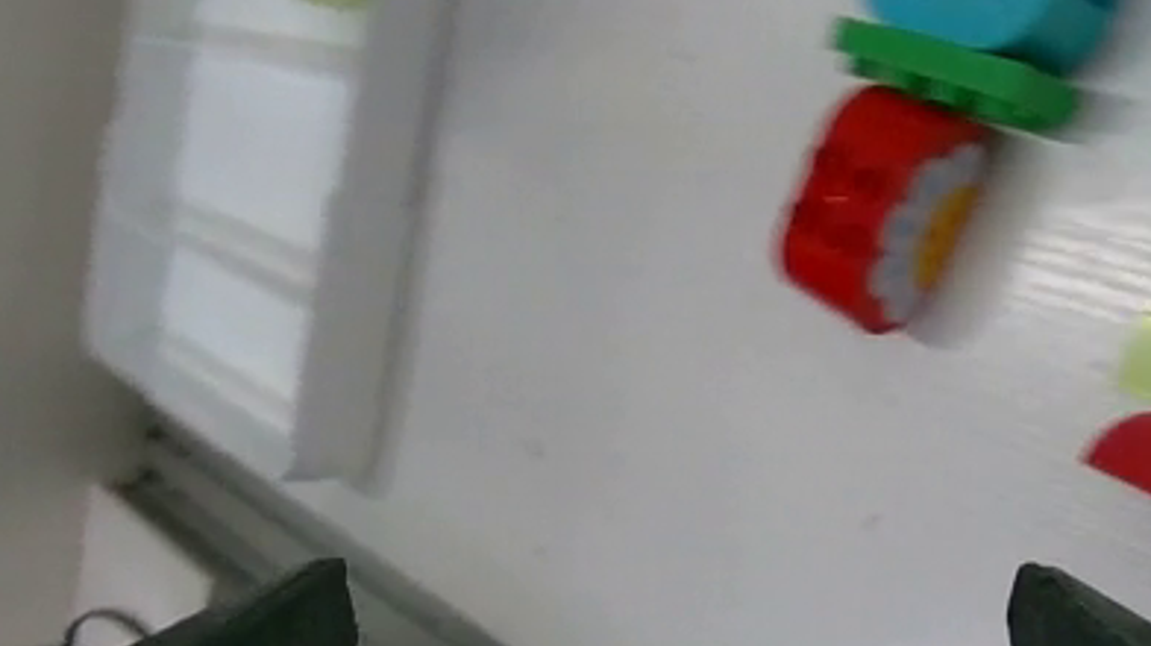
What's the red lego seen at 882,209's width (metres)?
Probably around 0.046 metres.
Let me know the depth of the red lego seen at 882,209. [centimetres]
The depth is 30.1 centimetres.
